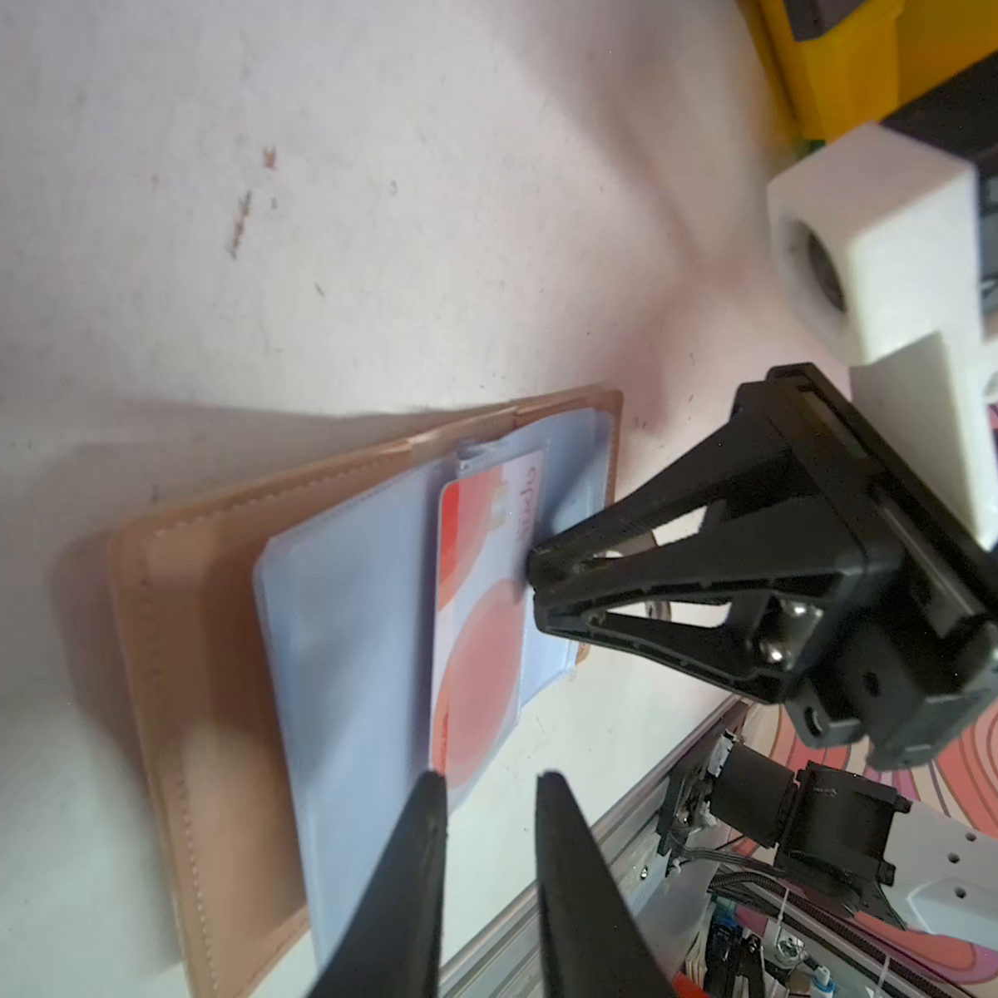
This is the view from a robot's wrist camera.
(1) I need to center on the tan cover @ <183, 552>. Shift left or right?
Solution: Left.
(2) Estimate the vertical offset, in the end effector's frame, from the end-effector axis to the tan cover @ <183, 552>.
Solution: 3.7 cm up.
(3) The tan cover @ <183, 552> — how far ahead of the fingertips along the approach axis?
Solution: Approximately 1.9 cm.
